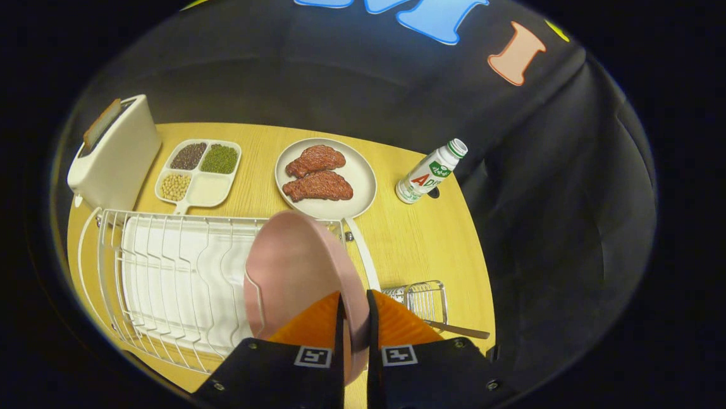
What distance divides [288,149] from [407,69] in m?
0.336

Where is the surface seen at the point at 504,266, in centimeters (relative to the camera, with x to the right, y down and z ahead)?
(57.6, 27.6, 65.7)

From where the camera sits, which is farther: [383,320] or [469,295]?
[469,295]

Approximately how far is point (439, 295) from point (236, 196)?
1.449ft

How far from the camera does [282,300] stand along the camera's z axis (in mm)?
199

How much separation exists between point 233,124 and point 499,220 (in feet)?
3.198

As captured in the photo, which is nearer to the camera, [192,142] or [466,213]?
[192,142]

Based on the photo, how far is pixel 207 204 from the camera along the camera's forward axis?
264mm

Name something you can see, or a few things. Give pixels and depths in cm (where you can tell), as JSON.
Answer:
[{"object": "bottle", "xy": [430, 172], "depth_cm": 37.6}, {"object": "small wire basket", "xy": [420, 299]}, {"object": "pink plate", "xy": [291, 273], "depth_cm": 20.1}, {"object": "pan", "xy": [363, 178], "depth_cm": 43.8}, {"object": "spoon", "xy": [455, 328]}, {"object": "dish rack", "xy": [161, 280]}]

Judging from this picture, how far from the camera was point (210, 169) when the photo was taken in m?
0.297

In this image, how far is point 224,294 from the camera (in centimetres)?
21.6

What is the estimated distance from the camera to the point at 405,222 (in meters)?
0.440

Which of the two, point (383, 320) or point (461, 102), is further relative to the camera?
point (461, 102)

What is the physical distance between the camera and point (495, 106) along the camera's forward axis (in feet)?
1.553

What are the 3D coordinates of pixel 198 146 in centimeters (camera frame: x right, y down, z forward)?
(-33.9, -14.3, 31.2)

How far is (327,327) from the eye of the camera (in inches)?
3.43

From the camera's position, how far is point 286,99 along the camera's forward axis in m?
0.396

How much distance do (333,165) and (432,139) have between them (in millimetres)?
365
